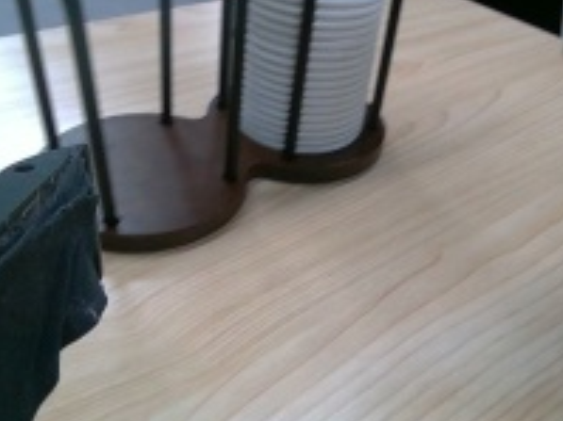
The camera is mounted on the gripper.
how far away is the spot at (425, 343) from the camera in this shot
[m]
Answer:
0.252
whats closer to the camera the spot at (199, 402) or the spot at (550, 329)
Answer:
spot at (199, 402)
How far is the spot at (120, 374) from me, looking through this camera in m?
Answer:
0.231
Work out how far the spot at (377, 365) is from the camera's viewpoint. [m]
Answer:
0.242
